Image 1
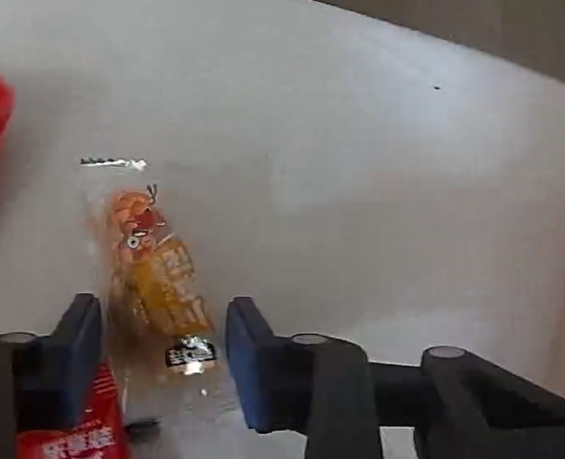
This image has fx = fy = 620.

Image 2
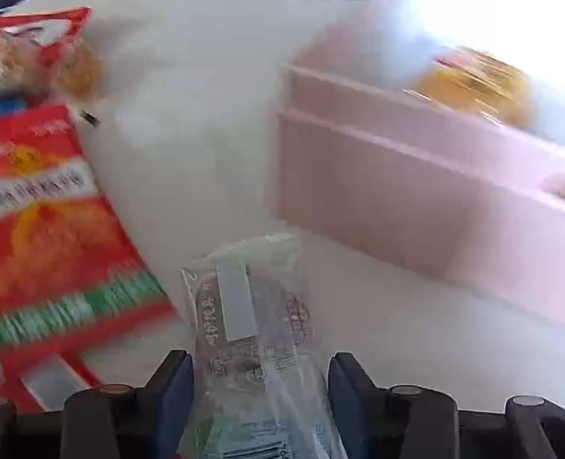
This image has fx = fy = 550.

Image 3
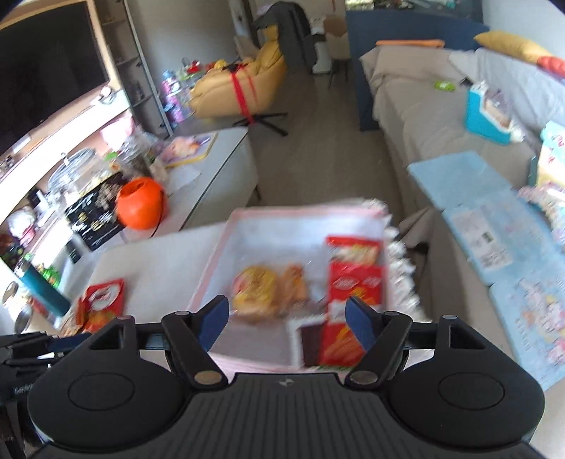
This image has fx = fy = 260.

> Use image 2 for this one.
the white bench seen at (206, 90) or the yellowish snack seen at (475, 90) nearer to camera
The yellowish snack
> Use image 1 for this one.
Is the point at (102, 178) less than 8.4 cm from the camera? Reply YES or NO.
NO
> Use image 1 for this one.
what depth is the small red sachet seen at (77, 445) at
13.2 cm
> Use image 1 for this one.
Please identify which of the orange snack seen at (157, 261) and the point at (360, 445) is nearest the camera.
The point at (360, 445)
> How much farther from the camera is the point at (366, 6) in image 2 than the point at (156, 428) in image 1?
7.3 cm
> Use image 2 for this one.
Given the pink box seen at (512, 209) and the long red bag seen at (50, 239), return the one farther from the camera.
The long red bag
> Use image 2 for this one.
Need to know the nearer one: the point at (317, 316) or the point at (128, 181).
The point at (317, 316)
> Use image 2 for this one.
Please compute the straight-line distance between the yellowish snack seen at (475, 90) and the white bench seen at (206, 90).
14.1 cm
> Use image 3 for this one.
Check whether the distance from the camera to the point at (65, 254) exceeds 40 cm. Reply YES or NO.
YES
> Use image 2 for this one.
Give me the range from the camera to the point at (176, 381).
10.6 cm
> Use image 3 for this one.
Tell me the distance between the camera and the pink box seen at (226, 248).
32.0 cm
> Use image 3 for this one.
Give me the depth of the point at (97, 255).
65.1 cm
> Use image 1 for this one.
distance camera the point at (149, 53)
21.9 cm
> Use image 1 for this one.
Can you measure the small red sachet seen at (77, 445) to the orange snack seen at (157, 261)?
5.0 cm
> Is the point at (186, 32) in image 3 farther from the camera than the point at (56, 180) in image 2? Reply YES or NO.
YES
